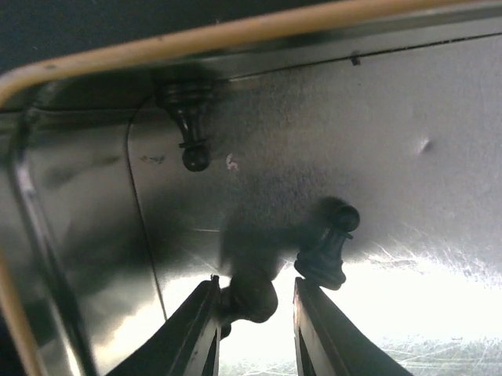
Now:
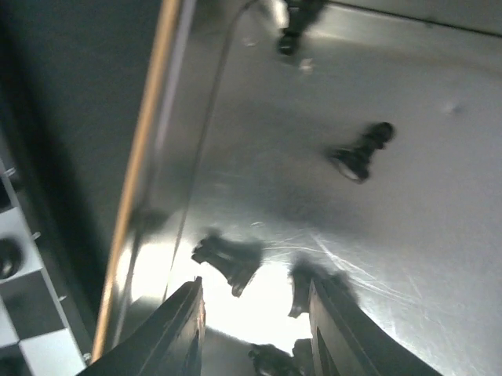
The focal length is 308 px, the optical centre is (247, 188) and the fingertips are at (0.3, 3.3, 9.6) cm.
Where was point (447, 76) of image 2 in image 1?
[403, 111]
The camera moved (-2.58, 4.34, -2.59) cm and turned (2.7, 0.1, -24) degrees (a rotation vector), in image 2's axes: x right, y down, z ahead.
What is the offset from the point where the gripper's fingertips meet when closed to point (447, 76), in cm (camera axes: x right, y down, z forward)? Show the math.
In image 1: (403, 111)
Lens distortion: small
With the camera's turn undone = (403, 111) rotated by (-2.7, -0.1, 24) degrees = (416, 195)
Disparity in y = 195 − 76 = 119 px
Pixels from centre = 195 − 188 = 7 px
Depth = (focal length × move down − pixels from centre × move ahead) / disparity = (308 × 4.34 − 7 × (-2.59)) / 119 = (1336.72 − (-18.13)) / 119 = 1354.85 / 119 = 11.4 cm
Right of the camera = (x − centre x) × depth / focal length = (447 − 247) × 11.4 / 308 = 7.4 cm
Down from the camera = (y − centre y) × depth / focal length = (76 − 188) × 11.4 / 308 = -4.1 cm
From the fingertips = (right, down, depth) − fingertips = (7.4, -4.1, 11.4) − (0.3, 3.3, 9.6) = (7.1, -7.4, 1.8) cm
Is that point where the fingertips would close? no
